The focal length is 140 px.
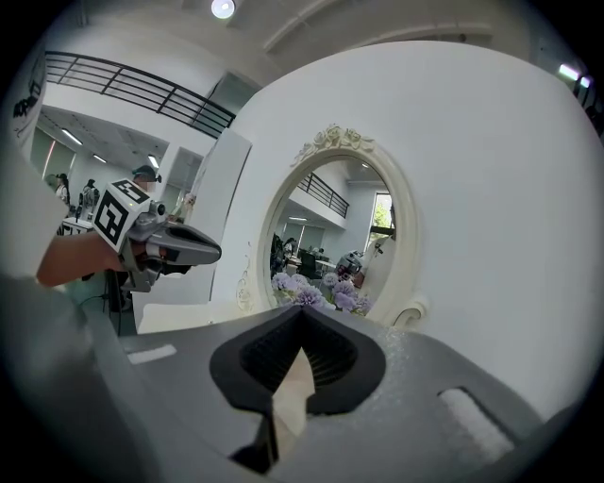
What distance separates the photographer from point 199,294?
3.011 feet

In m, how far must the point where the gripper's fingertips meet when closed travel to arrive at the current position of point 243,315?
0.586

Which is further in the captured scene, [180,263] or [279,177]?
[279,177]

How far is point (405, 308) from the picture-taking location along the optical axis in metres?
0.201

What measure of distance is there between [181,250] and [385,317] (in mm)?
341

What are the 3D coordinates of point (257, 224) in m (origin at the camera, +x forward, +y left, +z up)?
(0.572, 0.182, 0.048)

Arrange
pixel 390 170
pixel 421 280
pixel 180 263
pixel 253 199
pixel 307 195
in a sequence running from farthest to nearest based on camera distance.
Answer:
pixel 253 199
pixel 307 195
pixel 390 170
pixel 421 280
pixel 180 263

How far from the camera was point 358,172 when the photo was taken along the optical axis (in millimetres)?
364

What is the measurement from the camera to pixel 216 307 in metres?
0.552

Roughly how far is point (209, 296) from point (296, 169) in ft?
3.706

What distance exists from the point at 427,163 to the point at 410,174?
50 mm

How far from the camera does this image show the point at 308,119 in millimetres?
519

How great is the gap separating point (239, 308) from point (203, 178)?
86.0 centimetres

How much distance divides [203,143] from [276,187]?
2.714m

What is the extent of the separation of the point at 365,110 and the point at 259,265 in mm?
654

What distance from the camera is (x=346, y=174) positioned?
0.394 metres

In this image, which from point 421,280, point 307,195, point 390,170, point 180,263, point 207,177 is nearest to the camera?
point 180,263

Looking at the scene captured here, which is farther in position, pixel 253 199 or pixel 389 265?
pixel 253 199

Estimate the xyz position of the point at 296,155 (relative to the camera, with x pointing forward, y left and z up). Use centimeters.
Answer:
(52.1, 1.8, 32.2)

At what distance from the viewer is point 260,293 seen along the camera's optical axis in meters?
0.495

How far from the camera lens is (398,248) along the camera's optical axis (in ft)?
0.757

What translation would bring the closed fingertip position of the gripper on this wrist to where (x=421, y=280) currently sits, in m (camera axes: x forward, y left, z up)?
(0.113, -0.236, -0.031)

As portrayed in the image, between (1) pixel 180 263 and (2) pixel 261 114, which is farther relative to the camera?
(2) pixel 261 114

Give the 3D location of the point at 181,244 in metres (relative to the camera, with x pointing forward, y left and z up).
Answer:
(0.158, 0.159, -0.011)

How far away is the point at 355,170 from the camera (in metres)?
0.370

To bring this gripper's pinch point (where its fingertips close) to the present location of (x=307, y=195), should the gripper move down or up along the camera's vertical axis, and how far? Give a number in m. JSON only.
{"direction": "up", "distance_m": 0.199}

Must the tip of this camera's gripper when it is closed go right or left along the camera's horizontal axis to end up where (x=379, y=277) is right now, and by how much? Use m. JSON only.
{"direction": "right", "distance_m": 0.169}
